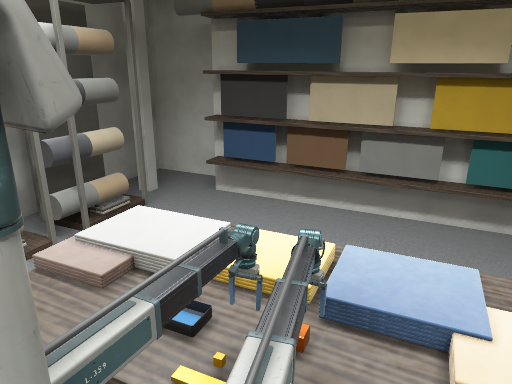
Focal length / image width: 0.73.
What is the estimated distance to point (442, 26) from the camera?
11.415 ft

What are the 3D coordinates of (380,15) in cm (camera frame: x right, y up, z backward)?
(126.3, 179.0, -383.9)

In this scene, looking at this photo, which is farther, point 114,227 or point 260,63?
point 260,63

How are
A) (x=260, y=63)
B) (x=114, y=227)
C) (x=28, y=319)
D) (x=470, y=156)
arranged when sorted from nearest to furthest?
(x=28, y=319) < (x=114, y=227) < (x=470, y=156) < (x=260, y=63)

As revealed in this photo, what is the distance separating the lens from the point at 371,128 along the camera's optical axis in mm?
3890

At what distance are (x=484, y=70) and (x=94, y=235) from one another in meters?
3.715

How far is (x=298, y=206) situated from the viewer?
4.670 metres

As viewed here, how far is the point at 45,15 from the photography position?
3.860 metres

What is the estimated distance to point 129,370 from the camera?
114.0 centimetres

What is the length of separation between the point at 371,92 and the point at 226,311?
315.9 centimetres

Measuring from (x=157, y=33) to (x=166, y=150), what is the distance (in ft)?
5.832

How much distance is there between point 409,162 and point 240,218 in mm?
1905

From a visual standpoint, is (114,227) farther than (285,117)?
No

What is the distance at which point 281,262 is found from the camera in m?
1.614

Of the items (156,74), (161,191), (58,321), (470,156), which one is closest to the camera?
(58,321)

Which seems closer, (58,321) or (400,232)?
(58,321)

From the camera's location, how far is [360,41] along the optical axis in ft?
13.070

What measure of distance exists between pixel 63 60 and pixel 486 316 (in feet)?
11.930

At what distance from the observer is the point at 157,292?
0.805 m

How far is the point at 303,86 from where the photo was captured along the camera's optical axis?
4.367 m

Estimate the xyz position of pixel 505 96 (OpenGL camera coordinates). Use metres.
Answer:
(2.263, 0.866, -3.432)

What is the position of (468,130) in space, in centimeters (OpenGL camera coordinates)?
(203.8, 59.0, -362.9)

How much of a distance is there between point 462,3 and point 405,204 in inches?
80.10
